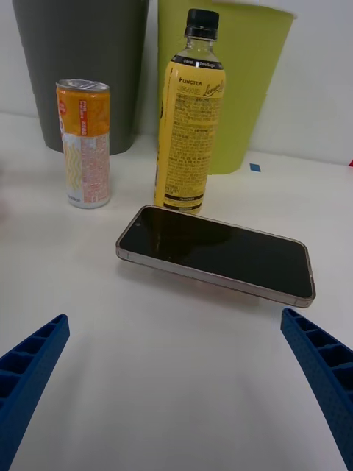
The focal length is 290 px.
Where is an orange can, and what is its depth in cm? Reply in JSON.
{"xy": [83, 143], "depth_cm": 30.0}
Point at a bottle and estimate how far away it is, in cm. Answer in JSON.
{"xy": [190, 125], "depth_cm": 29.2}
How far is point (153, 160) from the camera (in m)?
0.506
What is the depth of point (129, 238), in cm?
24.6
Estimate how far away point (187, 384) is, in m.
0.189
